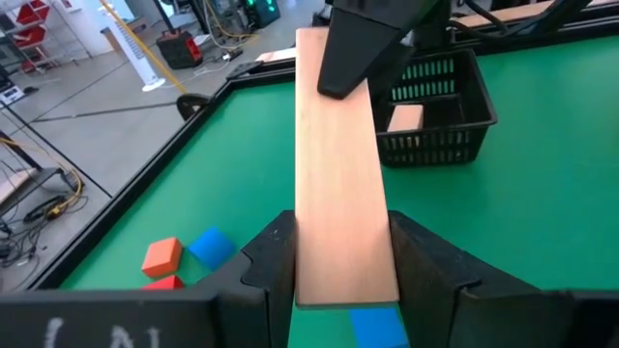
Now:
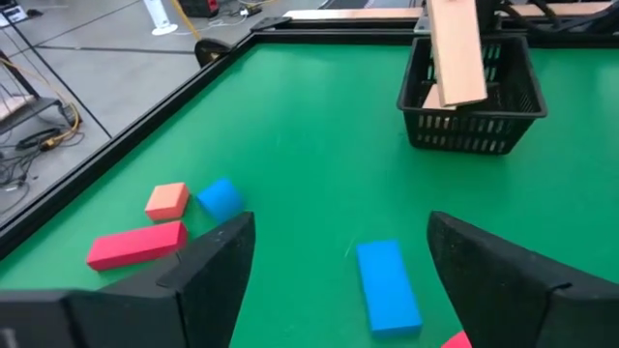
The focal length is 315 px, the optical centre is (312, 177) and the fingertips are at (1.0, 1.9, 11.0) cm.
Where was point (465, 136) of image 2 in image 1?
[431, 151]
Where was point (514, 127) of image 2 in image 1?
[471, 136]
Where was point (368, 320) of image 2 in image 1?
[358, 346]
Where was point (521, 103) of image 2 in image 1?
[476, 113]
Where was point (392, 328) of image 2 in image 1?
out of view
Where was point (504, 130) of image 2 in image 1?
[464, 140]
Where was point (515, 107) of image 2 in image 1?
[471, 117]
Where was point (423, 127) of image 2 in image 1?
[390, 149]
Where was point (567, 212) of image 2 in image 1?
[535, 207]
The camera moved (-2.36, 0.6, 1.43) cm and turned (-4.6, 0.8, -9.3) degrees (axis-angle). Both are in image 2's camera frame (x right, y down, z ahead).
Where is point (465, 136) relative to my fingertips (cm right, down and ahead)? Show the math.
Match in image 1: (431, 151)
Lens distortion: small
With the camera's turn undone = (431, 151) rotated by (4.6, -0.8, 9.3) degrees = (432, 145)
Parallax in x = 432 - 465 = -33 px
Pixels from centre = 432 - 312 = 120 px
Depth = (focal length × move right - pixels from centre × move ahead) / parallax = (315 × (-2.36) - 120 × 1.43) / (-33) = (-743.4 - 171.6) / (-33) = -915 / (-33) = 27.7 cm
Right of the camera = (x - centre x) × depth / focal length = (465 - 312) × 27.7 / 315 = 13.5 cm
Down from the camera = (y - centre y) × depth / focal length = (136 - 177) × 27.7 / 315 = -3.6 cm
From the fingertips = (right, down, depth) - fingertips = (13.5, -3.6, 27.7) - (1.0, 1.9, 11.0) = (12.5, -5.5, 16.7) cm
Between the fingers? no
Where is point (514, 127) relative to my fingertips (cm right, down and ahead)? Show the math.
Match in image 1: (471, 136)
Lens distortion: small
With the camera's turn undone = (471, 136) rotated by (4.6, -0.8, 9.3) degrees = (474, 137)
Parallax in x = 474 - 514 = -40 px
Pixels from centre = 474 - 312 = 162 px
Depth = (focal length × move right - pixels from centre × move ahead) / parallax = (315 × (-2.36) - 162 × 1.43) / (-40) = (-743.4 - 231.66) / (-40) = -975.06 / (-40) = 24.4 cm
Right of the camera ≈ 15.9 cm
Down from the camera ≈ -3.9 cm
From the fingertips = (right, down, depth) - fingertips = (15.9, -3.9, 24.4) - (1.0, 1.9, 11.0) = (14.9, -5.8, 13.4) cm
Between the fingers? no
